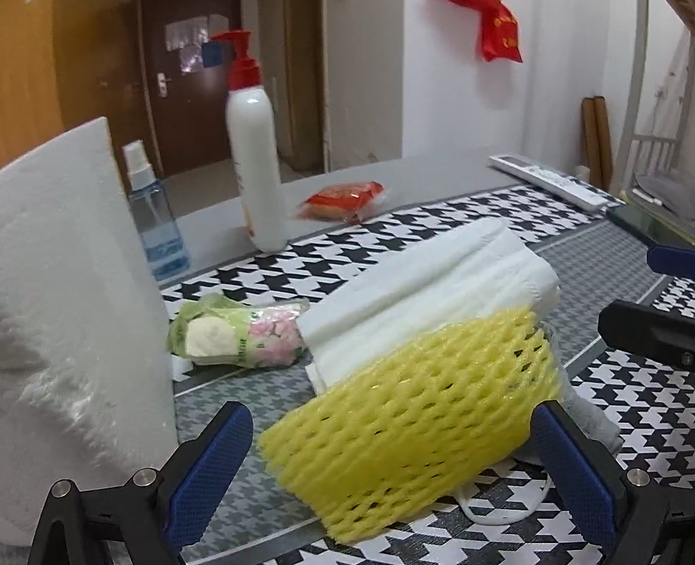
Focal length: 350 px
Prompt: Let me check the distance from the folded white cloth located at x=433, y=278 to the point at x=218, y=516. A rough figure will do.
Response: 16 cm

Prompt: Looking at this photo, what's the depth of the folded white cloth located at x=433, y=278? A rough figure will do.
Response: 16 cm

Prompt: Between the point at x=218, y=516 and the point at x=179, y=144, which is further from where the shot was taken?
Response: The point at x=179, y=144

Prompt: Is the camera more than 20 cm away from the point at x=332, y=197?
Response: Yep

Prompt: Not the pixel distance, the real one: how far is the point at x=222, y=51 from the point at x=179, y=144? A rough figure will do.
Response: 106 cm

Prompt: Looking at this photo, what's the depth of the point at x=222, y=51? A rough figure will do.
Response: 281 cm

